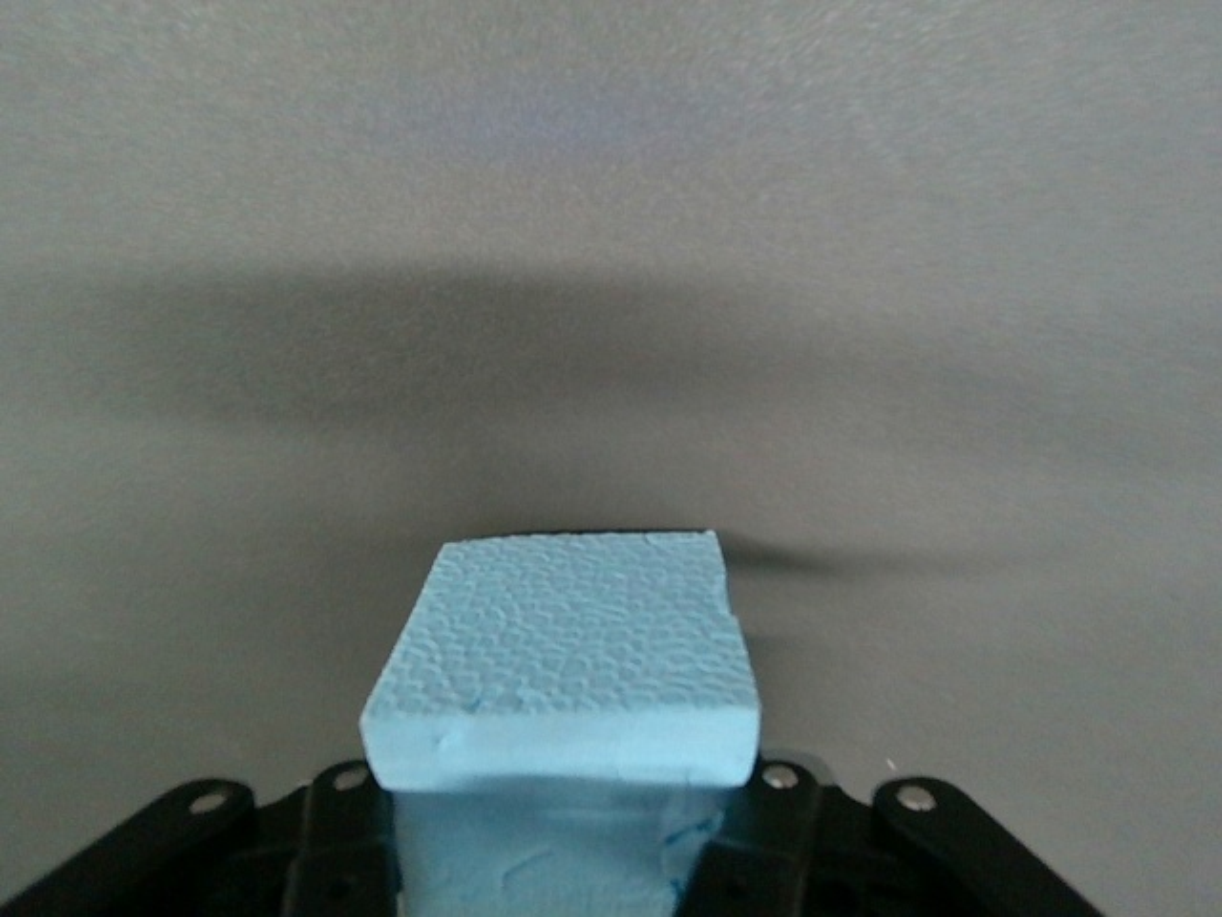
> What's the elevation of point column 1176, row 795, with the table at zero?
0 millimetres
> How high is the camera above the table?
138 millimetres
